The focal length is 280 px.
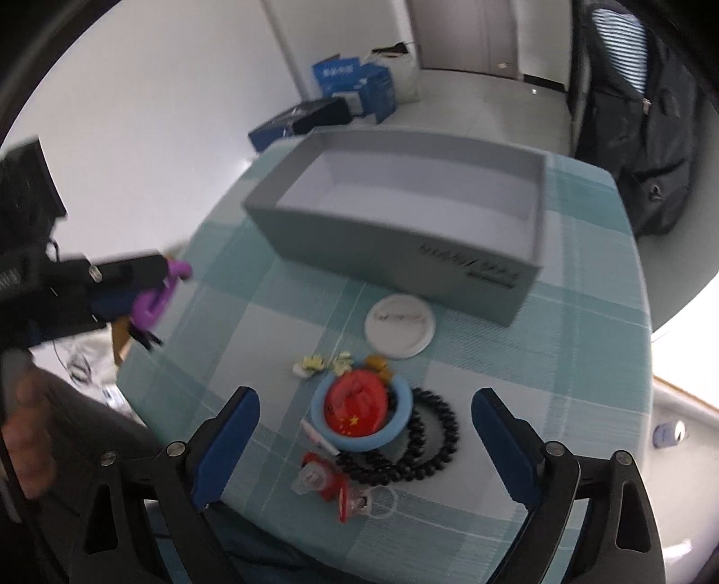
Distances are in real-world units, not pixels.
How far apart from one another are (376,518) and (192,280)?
0.839 ft

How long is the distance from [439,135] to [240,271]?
192 mm

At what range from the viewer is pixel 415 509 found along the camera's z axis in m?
0.116

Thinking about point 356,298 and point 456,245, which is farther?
point 356,298

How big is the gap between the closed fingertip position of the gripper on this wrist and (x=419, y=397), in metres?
0.029

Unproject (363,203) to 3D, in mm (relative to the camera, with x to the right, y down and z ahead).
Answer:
(-3, -90, 219)

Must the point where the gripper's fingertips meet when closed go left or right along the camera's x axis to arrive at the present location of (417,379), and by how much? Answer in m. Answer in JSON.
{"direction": "right", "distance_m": 0.027}

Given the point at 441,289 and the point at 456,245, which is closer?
the point at 456,245

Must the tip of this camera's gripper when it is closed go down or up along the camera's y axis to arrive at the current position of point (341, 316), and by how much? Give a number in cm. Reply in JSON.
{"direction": "up", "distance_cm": 3.4}

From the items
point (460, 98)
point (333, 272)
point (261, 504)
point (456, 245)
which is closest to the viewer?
point (456, 245)

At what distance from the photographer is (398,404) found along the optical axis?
126 mm

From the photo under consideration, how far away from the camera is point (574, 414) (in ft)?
0.380

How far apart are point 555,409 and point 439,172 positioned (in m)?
0.177

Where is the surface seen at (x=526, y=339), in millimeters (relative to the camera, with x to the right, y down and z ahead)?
(94, 16, 145)

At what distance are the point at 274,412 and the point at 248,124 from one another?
3.746ft

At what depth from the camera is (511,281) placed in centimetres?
11.2

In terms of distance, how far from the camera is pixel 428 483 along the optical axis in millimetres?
122

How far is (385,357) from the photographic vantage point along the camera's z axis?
16.0 cm

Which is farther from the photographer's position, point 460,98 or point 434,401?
point 460,98

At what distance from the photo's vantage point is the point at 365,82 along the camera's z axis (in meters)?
0.926

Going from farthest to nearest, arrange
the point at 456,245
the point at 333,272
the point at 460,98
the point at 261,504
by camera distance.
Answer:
the point at 460,98, the point at 333,272, the point at 261,504, the point at 456,245

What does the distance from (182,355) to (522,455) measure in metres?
0.242

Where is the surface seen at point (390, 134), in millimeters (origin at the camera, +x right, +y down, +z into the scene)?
(17, -130, 172)

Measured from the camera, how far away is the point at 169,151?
2.083ft

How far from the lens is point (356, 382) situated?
0.138 meters

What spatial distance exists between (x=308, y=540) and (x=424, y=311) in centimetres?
15.6

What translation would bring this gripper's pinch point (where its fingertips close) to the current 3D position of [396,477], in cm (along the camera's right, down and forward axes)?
(1.3, 4.2, -1.5)
